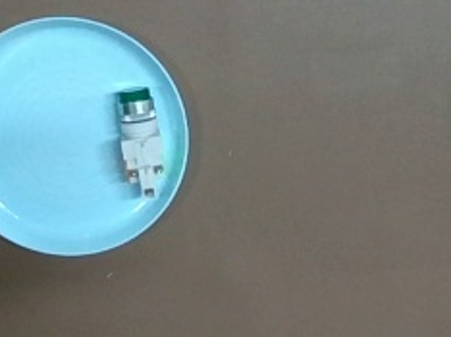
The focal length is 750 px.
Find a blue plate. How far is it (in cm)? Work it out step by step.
Position in the image: (33, 153)
Opposite edges: (66, 18), (66, 255)
Apparent size = 255 - 18 = 237 px
True size: about 18.3 cm
Distance from the camera = focal length * true size / apparent size = 750 * 18.3 / 237 = 57.9 cm
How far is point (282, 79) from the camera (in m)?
0.574
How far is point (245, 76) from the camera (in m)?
0.573
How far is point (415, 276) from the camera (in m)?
0.616
